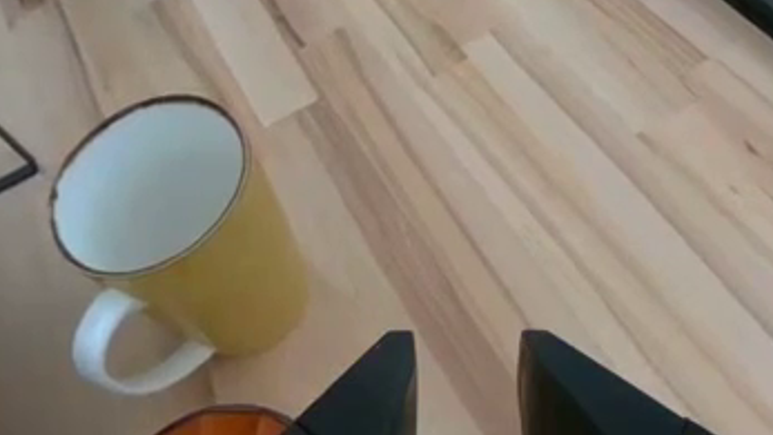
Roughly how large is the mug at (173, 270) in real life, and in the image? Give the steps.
Actual size: about 13.5 cm
Endpoints: (114, 115), (207, 359)
Apparent size = sqrt((207 - 114)^2 + (359 - 115)^2) = 261 px
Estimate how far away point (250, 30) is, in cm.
53.0
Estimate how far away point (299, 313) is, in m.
0.40
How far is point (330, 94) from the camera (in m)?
0.48
